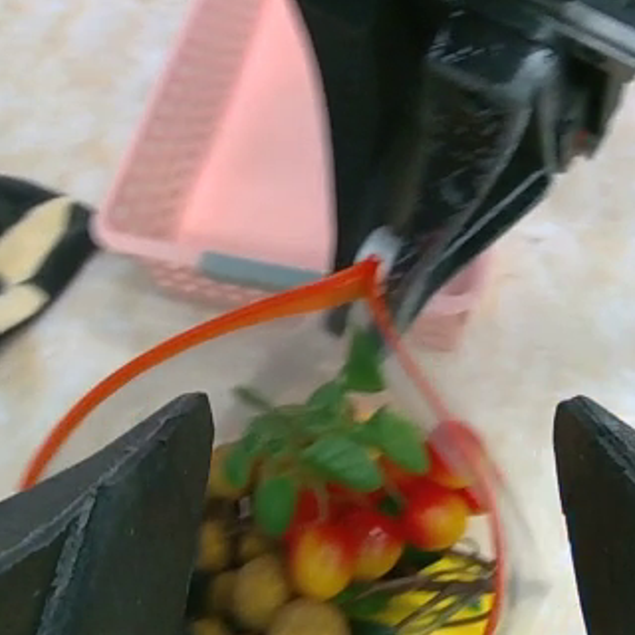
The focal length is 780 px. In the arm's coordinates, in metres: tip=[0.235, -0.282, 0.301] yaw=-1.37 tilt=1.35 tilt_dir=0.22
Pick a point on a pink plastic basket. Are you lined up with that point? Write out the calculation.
Pink plastic basket: at (221, 193)
Spot straight below the gripper: (428, 557)
Gap right in the picture ~ -0.137 m
Gap up in the picture ~ 0.258 m
Picture right, in the arm's axes = (cos(yaw), sin(yaw)) = (cos(-1.37), sin(-1.37)) = (0.199, -0.980)
Picture up, in the arm's axes = (-sin(yaw), cos(yaw)) = (0.980, 0.199)
Move = gap right * picture right + gap up * picture up = -0.137 * (0.199, -0.980) + 0.258 * (0.980, 0.199) = (0.226, 0.186) m
New position = tip + move = (0.235, -0.282) + (0.226, 0.186) = (0.461, -0.096) m
Distance to move = sqrt(0.226**2 + 0.186**2) = 0.293 m
Lined up (within 0.02 m)? 0.293 >= 0.02, so no
